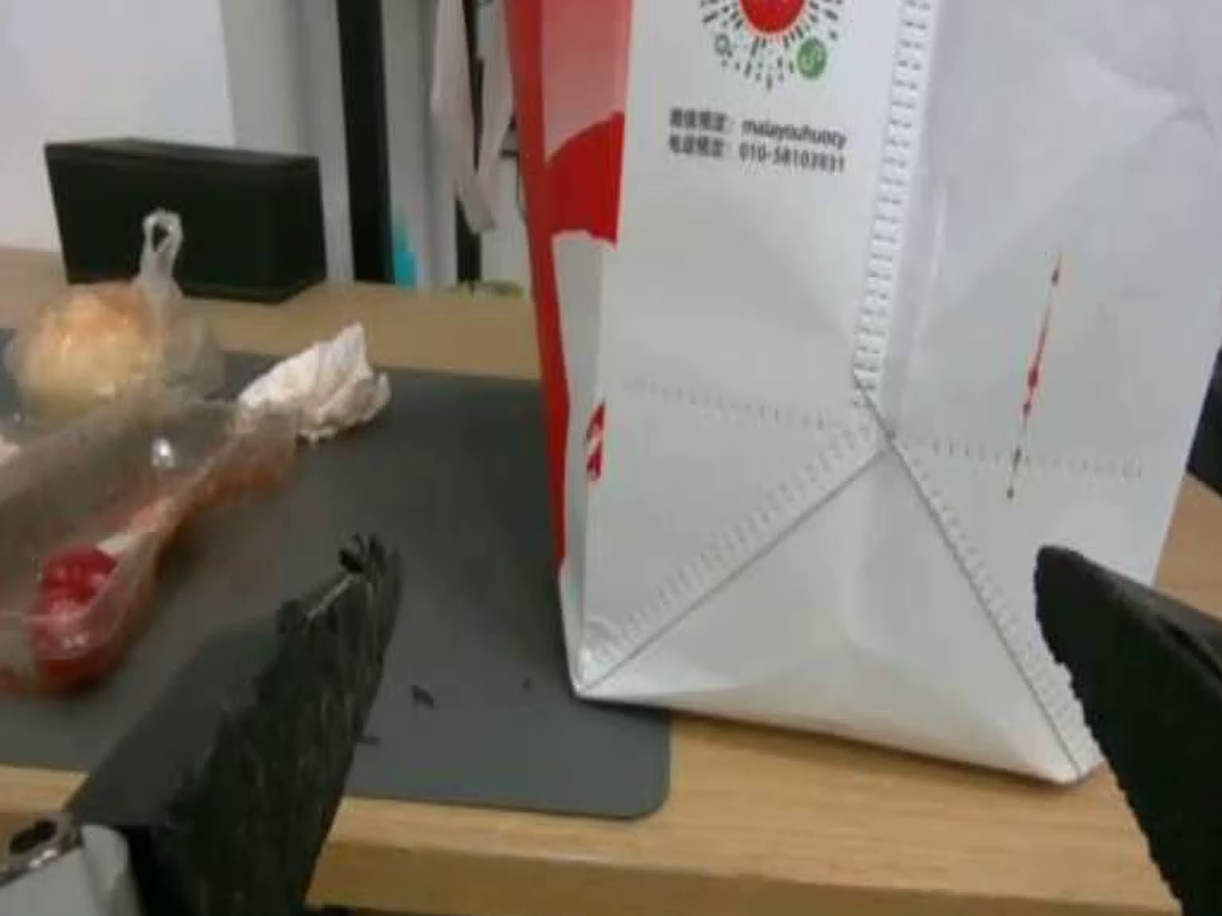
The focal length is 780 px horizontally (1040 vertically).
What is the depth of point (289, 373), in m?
0.483
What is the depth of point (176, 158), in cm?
70.6
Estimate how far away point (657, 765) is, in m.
0.291
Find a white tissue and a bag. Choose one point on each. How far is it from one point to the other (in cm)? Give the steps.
White tissue: pixel (325, 384), depth ≈ 49.2 cm
Bag: pixel (883, 265), depth ≈ 24.5 cm
Gap across the image ≈ 28.5 cm
Depth gap = 49.2 - 24.5 = 24.7 cm
Distance = sqrt(gap across the image^2 + depth gap^2) = sqrt(28.5^2 + 24.7^2) = 37.7 cm
